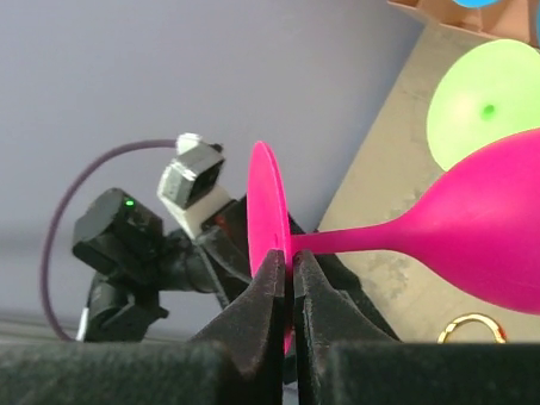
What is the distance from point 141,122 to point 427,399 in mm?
723

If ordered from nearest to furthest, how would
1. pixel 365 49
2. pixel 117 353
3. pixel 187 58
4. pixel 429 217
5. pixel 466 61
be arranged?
pixel 117 353 → pixel 429 217 → pixel 466 61 → pixel 187 58 → pixel 365 49

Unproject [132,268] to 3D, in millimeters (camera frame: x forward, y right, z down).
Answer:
(428, -123, 60)

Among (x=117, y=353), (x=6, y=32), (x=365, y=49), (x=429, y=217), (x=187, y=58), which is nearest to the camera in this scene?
(x=117, y=353)

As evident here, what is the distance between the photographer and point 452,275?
0.171 meters

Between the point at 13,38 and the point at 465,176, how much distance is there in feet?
2.081

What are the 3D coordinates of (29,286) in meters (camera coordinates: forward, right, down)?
(0.779, -0.393, 0.138)

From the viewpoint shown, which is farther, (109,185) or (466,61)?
(109,185)

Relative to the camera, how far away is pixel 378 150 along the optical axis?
760mm

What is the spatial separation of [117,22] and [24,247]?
1.232 feet

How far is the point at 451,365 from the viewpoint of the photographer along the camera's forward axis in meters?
0.033

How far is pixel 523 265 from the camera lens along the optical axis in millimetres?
156

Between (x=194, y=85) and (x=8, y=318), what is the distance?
1.633 feet

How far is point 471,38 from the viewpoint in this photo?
627 millimetres

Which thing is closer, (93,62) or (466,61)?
(466,61)

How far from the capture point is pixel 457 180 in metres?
0.172

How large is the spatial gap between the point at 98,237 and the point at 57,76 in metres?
0.348

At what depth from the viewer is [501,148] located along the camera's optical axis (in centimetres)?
17.3

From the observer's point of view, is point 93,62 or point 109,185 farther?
point 109,185

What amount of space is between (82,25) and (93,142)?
16.4cm

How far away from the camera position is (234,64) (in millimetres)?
717

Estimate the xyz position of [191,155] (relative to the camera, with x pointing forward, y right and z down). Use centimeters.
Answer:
(37.0, -6.1, -3.7)

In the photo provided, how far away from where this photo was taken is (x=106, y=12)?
634 millimetres
